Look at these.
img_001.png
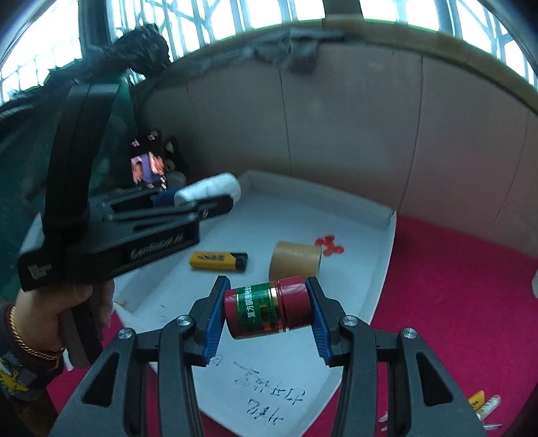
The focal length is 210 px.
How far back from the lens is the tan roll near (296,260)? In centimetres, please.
20.1 cm

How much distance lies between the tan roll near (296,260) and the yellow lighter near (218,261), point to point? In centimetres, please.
10.5 cm

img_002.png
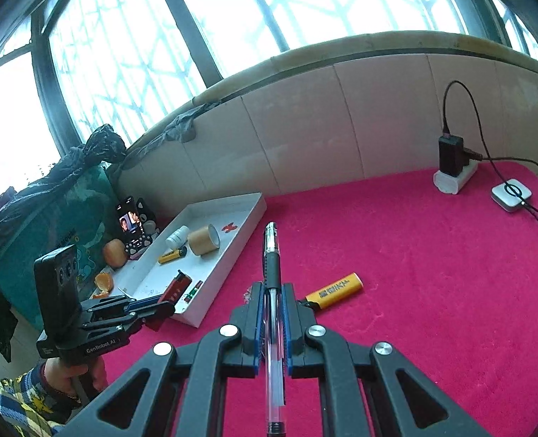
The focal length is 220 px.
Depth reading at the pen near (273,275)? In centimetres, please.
12.5 cm

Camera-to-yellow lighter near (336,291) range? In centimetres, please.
23.4 cm

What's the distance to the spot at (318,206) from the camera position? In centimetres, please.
41.5 cm

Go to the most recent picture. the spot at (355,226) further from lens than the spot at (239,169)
no

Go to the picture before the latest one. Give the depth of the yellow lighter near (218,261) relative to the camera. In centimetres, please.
25.5 cm

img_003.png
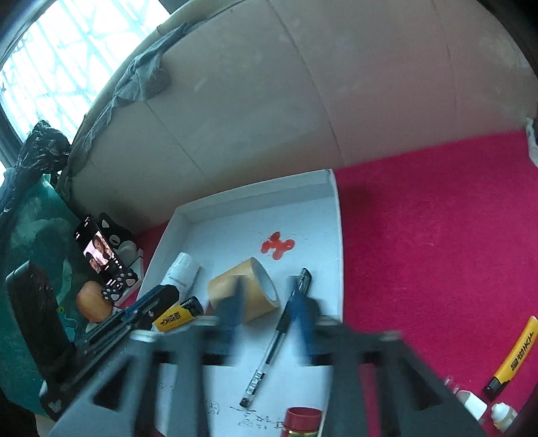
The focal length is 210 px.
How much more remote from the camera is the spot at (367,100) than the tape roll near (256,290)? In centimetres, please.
2.9 cm

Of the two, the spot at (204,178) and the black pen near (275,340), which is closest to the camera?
the black pen near (275,340)

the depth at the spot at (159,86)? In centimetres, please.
17.8 cm

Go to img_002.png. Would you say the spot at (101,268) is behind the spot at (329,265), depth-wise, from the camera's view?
yes

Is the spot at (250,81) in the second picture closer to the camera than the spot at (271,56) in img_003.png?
no

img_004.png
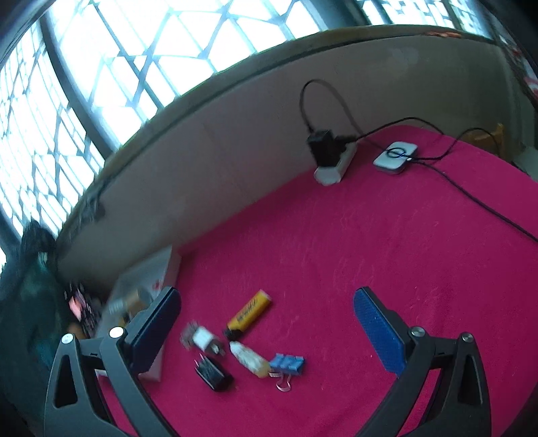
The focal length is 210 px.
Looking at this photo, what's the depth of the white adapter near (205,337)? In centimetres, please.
23.3 cm

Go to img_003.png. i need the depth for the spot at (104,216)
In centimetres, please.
30.6 cm

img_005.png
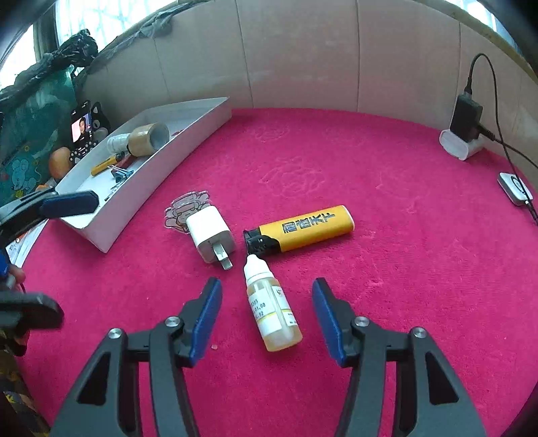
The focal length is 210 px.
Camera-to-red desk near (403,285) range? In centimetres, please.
11.5 cm

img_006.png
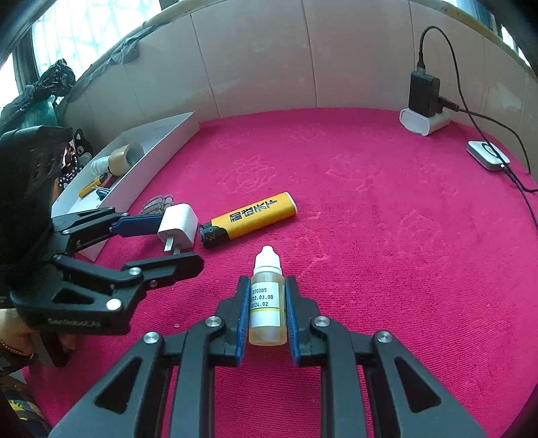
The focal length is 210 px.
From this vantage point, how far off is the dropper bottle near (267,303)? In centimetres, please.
10.3 cm

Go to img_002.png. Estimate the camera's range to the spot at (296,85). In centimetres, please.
36.0 cm

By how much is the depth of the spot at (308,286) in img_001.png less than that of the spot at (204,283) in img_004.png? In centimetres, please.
25.7 cm

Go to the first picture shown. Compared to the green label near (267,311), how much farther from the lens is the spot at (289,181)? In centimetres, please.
22.9 cm

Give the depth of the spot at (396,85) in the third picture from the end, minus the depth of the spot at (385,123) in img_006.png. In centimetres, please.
12.0 cm

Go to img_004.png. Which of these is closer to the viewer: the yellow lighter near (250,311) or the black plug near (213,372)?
the black plug

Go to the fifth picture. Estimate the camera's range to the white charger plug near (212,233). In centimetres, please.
13.1 cm

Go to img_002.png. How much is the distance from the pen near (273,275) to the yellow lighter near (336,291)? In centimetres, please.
14.1 cm

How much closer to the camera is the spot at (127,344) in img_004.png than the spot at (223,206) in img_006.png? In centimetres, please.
13.5 cm

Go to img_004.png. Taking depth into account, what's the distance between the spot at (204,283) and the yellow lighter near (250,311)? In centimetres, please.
14.1 cm

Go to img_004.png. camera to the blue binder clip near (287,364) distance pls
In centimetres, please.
17.4 cm

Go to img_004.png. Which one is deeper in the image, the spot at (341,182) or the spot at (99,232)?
the spot at (99,232)

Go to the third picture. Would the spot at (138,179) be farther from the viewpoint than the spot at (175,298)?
yes

